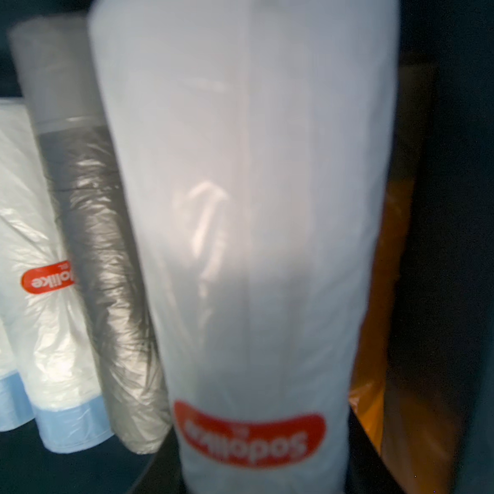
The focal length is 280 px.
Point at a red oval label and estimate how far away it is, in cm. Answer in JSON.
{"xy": [222, 446], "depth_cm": 5.9}
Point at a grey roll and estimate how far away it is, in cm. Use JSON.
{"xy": [50, 49], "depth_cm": 8.8}
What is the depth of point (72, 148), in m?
0.095
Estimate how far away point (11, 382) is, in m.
0.138
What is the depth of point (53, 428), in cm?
13.1
